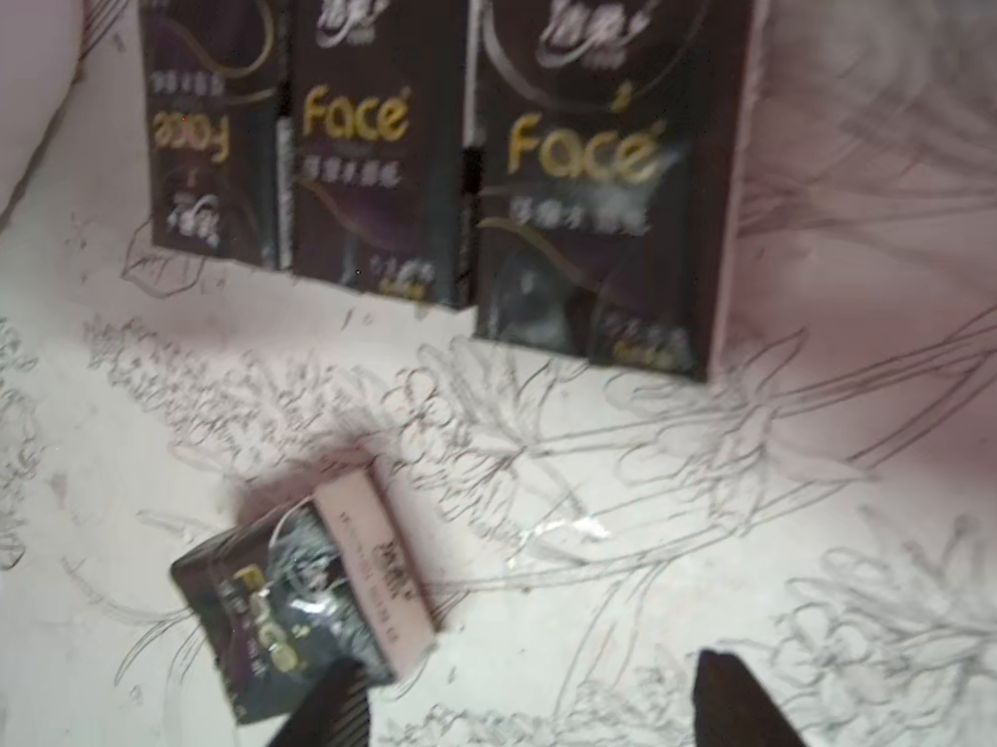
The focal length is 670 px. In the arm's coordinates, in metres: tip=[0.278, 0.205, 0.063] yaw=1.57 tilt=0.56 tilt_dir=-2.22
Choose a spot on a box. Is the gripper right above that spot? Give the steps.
Box: pixel (299, 589)
Spot straight below the gripper: (652, 532)
Error right in the image: about -0.079 m
Error up in the image: about -0.020 m
Image right, in the arm's axes = (cos(yaw), sin(yaw)) = (cos(1.57), sin(1.57)) = (0.001, 1.000)
Image up, in the arm's axes = (-sin(yaw), cos(yaw)) = (-1.000, 0.001)
Move = error right * image right + error up * image up = -0.079 * (0.001, 1.000) + (-0.020) * (-1.000, 0.001) = (0.020, -0.079) m
New position = tip + move = (0.278, 0.205) + (0.020, -0.079) = (0.298, 0.126) m
Distance to move = sqrt(0.020^2 + (-0.079)^2) = 0.081 m
Lined up (within 0.02 m)? 0.081 >= 0.02, so no
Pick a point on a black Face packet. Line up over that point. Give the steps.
Black Face packet: pixel (385, 20)
Spot straight below the gripper: (652, 532)
Error right in the image: about -0.047 m
Error up in the image: about 0.098 m
Image right, in the arm's axes = (cos(yaw), sin(yaw)) = (cos(1.57), sin(1.57)) = (0.001, 1.000)
Image up, in the arm's axes = (-sin(yaw), cos(yaw)) = (-1.000, 0.001)
Move = error right * image right + error up * image up = -0.047 * (0.001, 1.000) + 0.098 * (-1.000, 0.001) = (-0.098, -0.047) m
New position = tip + move = (0.278, 0.205) + (-0.098, -0.047) = (0.180, 0.158) m
Distance to move = sqrt((-0.098)^2 + (-0.047)^2) = 0.109 m
Lined up to begin with (within 0.02 m)? 0.109 >= 0.02, so no
